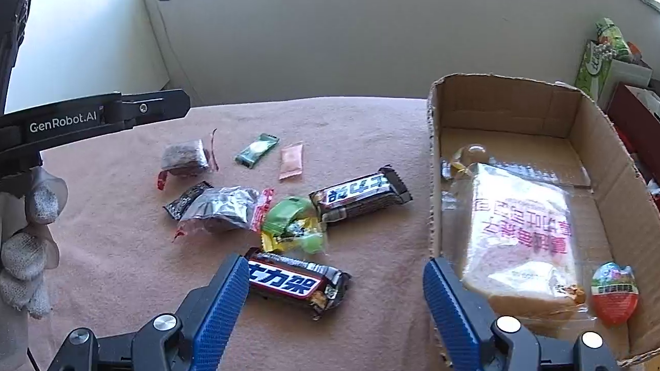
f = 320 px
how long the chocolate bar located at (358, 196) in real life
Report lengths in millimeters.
around 73 millimeters
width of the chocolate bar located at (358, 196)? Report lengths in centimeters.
around 2.9 centimeters
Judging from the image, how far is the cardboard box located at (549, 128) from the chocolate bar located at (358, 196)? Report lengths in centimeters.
around 22.6 centimeters
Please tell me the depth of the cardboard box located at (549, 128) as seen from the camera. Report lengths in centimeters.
around 27.8 centimeters
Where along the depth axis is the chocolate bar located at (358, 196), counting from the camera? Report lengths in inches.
around 9.4 inches
